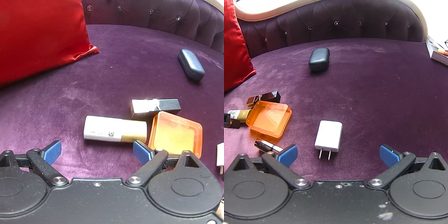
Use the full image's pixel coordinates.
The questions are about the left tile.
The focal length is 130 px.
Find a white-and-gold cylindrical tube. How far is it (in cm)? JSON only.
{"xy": [114, 132], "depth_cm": 15.4}
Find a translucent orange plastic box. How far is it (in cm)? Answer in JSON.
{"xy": [176, 134], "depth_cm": 14.7}
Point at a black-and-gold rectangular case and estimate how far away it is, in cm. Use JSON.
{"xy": [155, 106], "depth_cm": 16.6}
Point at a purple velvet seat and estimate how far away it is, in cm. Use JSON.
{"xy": [114, 72], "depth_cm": 21.9}
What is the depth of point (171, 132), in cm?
14.8
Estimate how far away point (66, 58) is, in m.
0.23
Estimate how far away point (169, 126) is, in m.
0.15
